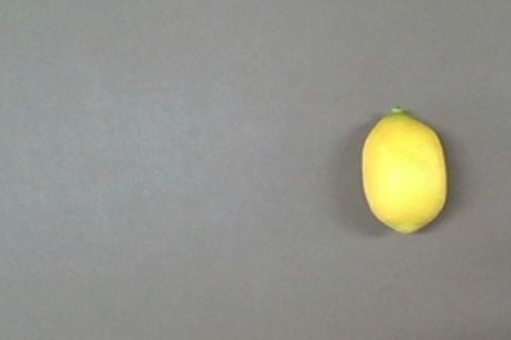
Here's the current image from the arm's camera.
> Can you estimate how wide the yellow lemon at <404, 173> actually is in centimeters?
5.8 cm
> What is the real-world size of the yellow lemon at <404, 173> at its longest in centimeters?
8.6 cm
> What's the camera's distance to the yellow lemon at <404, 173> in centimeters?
50.3 cm
